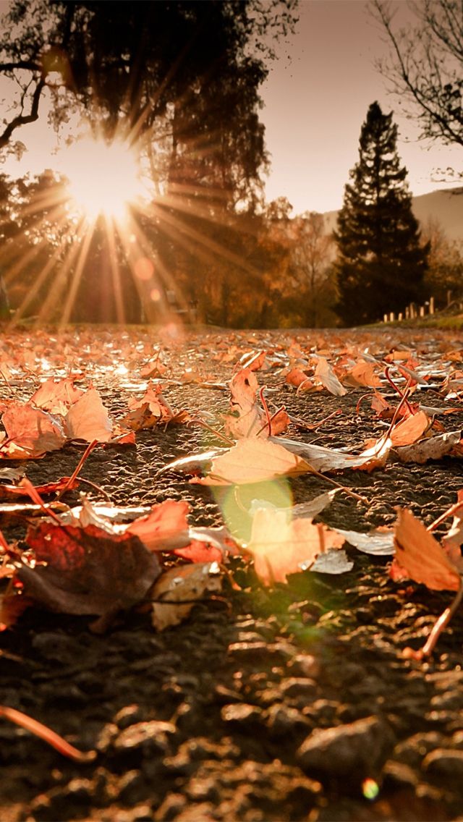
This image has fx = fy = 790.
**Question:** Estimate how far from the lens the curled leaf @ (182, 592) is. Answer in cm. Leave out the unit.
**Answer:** 23.6

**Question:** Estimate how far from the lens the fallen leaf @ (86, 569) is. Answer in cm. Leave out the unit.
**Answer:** 23.5

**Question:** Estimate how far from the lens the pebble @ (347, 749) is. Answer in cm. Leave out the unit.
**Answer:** 17.5

